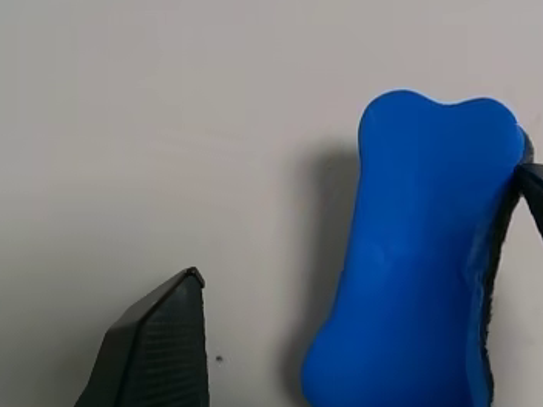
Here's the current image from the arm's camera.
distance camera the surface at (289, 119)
18 centimetres.

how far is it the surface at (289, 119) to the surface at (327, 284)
5 centimetres.

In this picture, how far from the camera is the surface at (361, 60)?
19 centimetres.

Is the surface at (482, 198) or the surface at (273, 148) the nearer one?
The surface at (482, 198).

